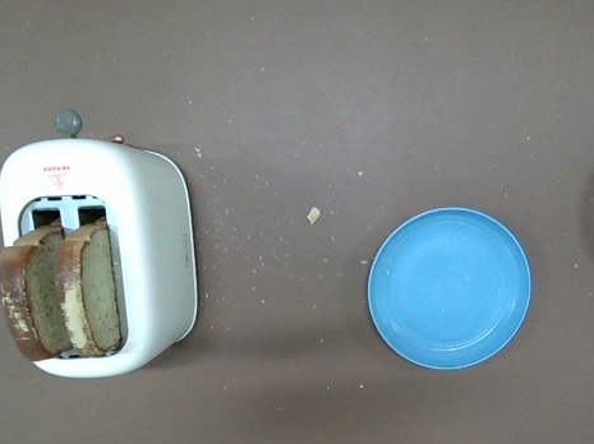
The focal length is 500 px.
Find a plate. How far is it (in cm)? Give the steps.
Pixel: (451, 283)
Endpoints: (368, 288), (529, 288)
Size in pixels = 529 − 368 = 161 px
True size ≈ 19.7 cm
Depth = focal length × true size / size in pixels = 500 × 19.7 / 161 = 61.2 cm
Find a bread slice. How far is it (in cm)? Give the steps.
Pixel: (31, 305)
Endpoints: (29, 233), (38, 360)
Size in pixels = √((38 − 29)² + (360 − 233)²) = 127 px
True size ≈ 10.6 cm
Depth = focal length × true size / size in pixels = 500 × 10.6 / 127 = 41.7 cm
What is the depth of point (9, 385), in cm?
63.2
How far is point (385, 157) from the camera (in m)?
0.59
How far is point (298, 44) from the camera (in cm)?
57.0
